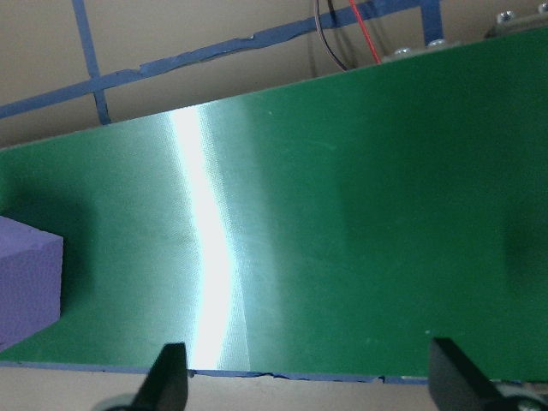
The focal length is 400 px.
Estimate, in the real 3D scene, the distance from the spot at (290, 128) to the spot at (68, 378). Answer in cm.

About 35.2 cm.

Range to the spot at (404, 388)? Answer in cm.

About 27.6 cm.

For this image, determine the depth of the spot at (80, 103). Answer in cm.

About 30.8 cm.

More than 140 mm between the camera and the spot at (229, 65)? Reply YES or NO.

YES.

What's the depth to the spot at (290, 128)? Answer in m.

About 0.190 m.

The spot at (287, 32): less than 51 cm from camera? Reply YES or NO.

YES.

